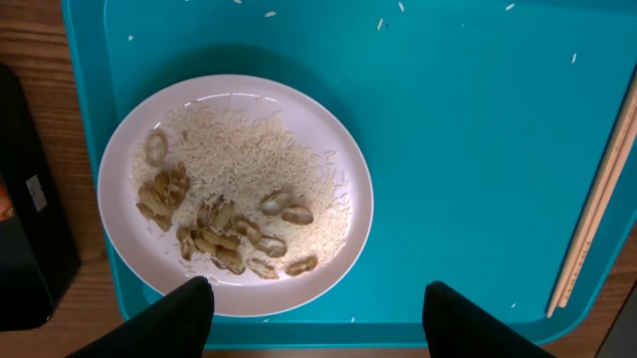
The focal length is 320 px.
- Is the white plate at <249, 296> positioned on the right or on the left of the teal tray at <476, 117>, as seen in the image?
(a) left
(b) right
- a
- Is the teal tray at <476, 117> located up or down from the white plate at <249, 296>, as seen in the picture?
(a) up
(b) down
- a
